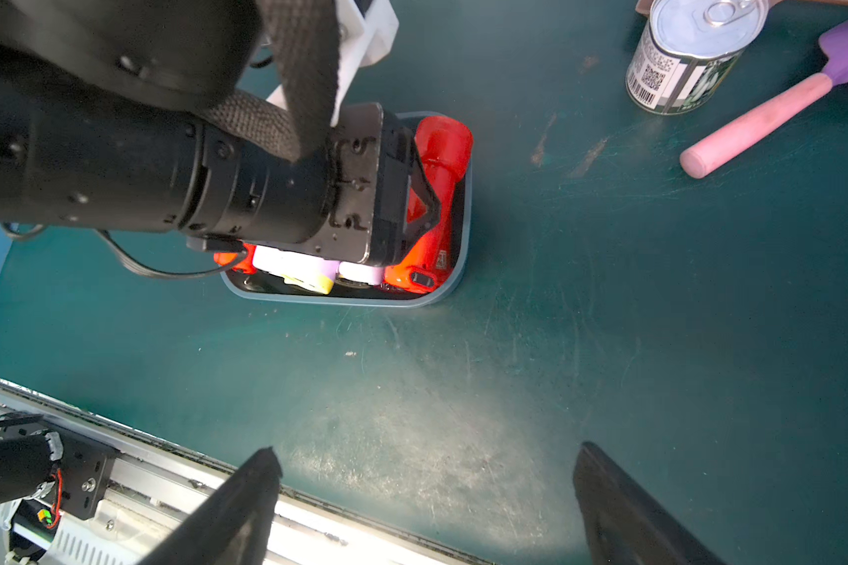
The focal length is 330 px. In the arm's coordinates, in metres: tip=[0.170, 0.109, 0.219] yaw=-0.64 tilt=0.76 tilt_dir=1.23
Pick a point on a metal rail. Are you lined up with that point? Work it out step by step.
Metal rail: pixel (145, 463)
Where the gripper would land, going straight down: (480, 408)
Error right in the picture ~ -0.369 m
Error up in the picture ~ -0.065 m
Picture right, in the arm's axes = (cos(yaw), sin(yaw)) = (cos(-0.64), sin(-0.64)) = (0.802, -0.597)
Picture up, in the arm's axes = (-sin(yaw), cos(yaw)) = (0.597, 0.802)
Move = error right * picture right + error up * picture up = -0.369 * (0.802, -0.597) + (-0.065) * (0.597, 0.802) = (-0.335, 0.168) m
New position = tip + move = (0.170, 0.109) + (-0.335, 0.168) = (-0.165, 0.277) m
Distance to move = sqrt((-0.335)**2 + 0.168**2) = 0.375 m
Lined up (within 0.02 m)? 0.375 >= 0.02, so no
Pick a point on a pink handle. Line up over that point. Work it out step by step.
Pink handle: pixel (764, 121)
Where the gripper would land, going straight down: (480, 408)
Error right in the picture ~ 0.233 m
Error up in the picture ~ 0.208 m
Picture right, in the arm's axes = (cos(yaw), sin(yaw)) = (cos(-0.64), sin(-0.64)) = (0.802, -0.597)
Picture up, in the arm's axes = (-sin(yaw), cos(yaw)) = (0.597, 0.802)
Move = error right * picture right + error up * picture up = 0.233 * (0.802, -0.597) + 0.208 * (0.597, 0.802) = (0.311, 0.028) m
New position = tip + move = (0.170, 0.109) + (0.311, 0.028) = (0.481, 0.137) m
Distance to move = sqrt(0.311**2 + 0.028**2) = 0.312 m
Lined up before moving (within 0.02 m)? 0.312 >= 0.02, so no
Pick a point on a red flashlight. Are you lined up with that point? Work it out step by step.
Red flashlight: pixel (442, 149)
Where the gripper would land, going straight down: (480, 408)
Error right in the picture ~ -0.013 m
Error up in the picture ~ 0.178 m
Picture right, in the arm's axes = (cos(yaw), sin(yaw)) = (cos(-0.64), sin(-0.64)) = (0.802, -0.597)
Picture up, in the arm's axes = (-sin(yaw), cos(yaw)) = (0.597, 0.802)
Move = error right * picture right + error up * picture up = -0.013 * (0.802, -0.597) + 0.178 * (0.597, 0.802) = (0.096, 0.151) m
New position = tip + move = (0.170, 0.109) + (0.096, 0.151) = (0.266, 0.260) m
Distance to move = sqrt(0.096**2 + 0.151**2) = 0.179 m
Lined up (within 0.02 m)? 0.179 >= 0.02, so no
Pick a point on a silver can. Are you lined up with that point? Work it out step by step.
Silver can: pixel (686, 57)
Where the gripper would land, going straight down: (480, 408)
Error right in the picture ~ 0.170 m
Error up in the picture ~ 0.245 m
Picture right, in the arm's axes = (cos(yaw), sin(yaw)) = (cos(-0.64), sin(-0.64)) = (0.802, -0.597)
Picture up, in the arm's axes = (-sin(yaw), cos(yaw)) = (0.597, 0.802)
Move = error right * picture right + error up * picture up = 0.170 * (0.802, -0.597) + 0.245 * (0.597, 0.802) = (0.283, 0.095) m
New position = tip + move = (0.170, 0.109) + (0.283, 0.095) = (0.453, 0.204) m
Distance to move = sqrt(0.283**2 + 0.095**2) = 0.299 m
Lined up (within 0.02 m)? 0.299 >= 0.02, so no
